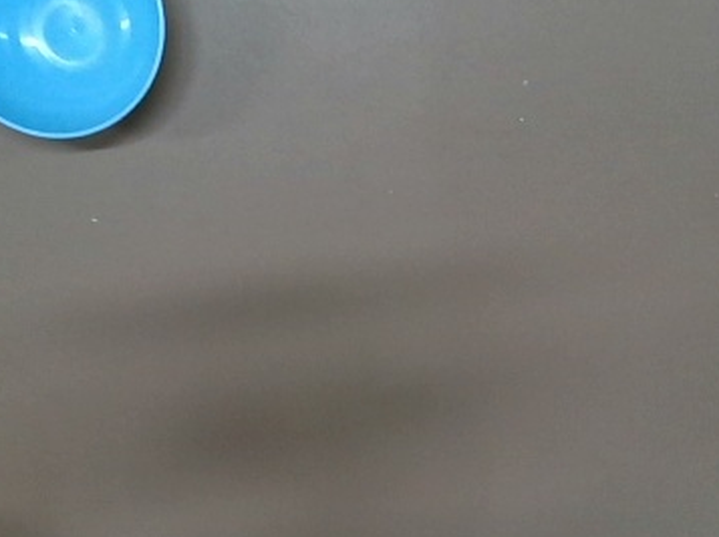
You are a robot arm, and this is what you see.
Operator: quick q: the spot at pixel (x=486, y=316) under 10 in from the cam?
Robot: No.
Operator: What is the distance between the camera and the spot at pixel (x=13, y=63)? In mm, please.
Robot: 502 mm or so.
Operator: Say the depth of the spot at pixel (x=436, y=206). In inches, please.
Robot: Close to 22.1 in.
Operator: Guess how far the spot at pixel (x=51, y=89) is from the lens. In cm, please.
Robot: Depth: 51.0 cm.
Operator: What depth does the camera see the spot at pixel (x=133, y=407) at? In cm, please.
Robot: Looks like 57.2 cm.
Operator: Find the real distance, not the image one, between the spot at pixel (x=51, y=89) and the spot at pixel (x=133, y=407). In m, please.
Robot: Somewhere around 0.231 m.
